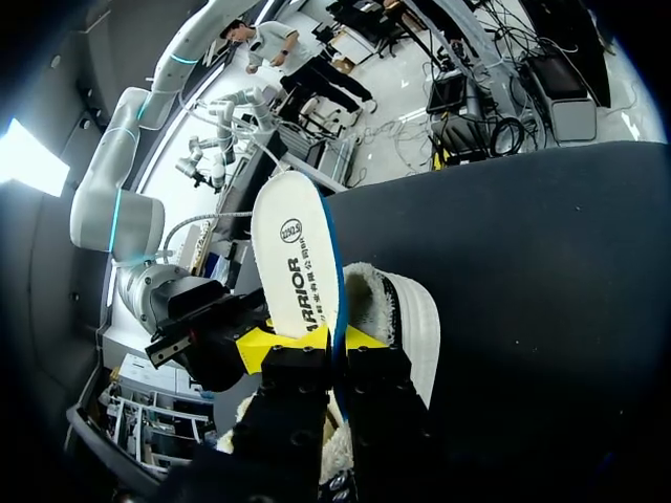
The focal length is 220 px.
How far is pixel (176,349) from where the picture was taken? Give it in m.
=> From where the picture was taken, pixel (176,349) is about 0.12 m away.
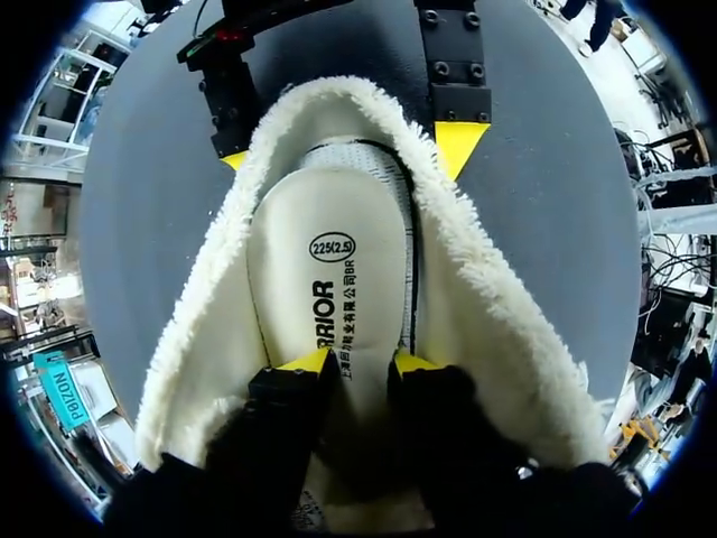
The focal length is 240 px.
How far is the insole located at (329,258) from where the picture was taken? Give it in m.
=> From where the picture was taken, the insole located at (329,258) is about 0.09 m away.
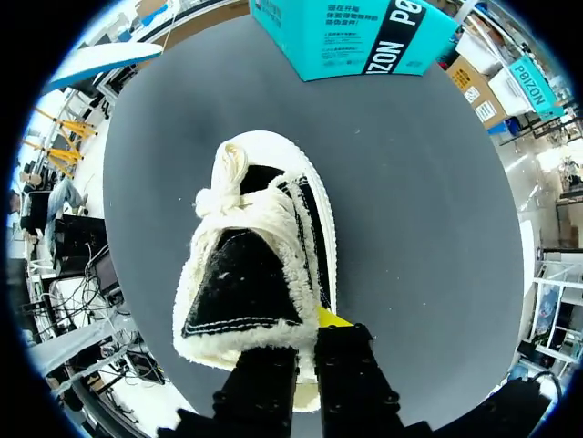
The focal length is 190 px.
How far is pixel (363,279) from where the picture was taken? Give it in m.
=> From where the picture was taken, pixel (363,279) is about 0.19 m away.
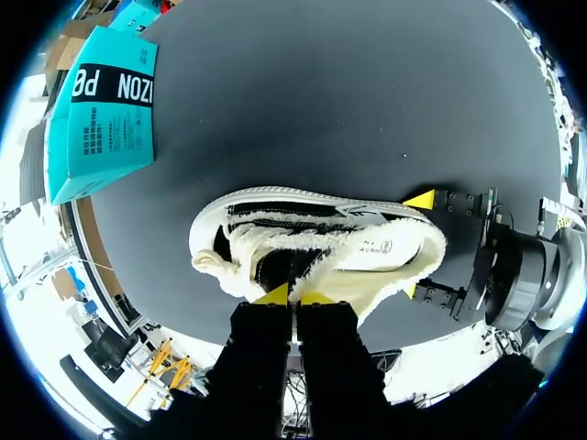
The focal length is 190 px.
How far is pixel (175,281) from where the picture was taken? Give it in m.
=> From where the picture was taken, pixel (175,281) is about 0.28 m away.
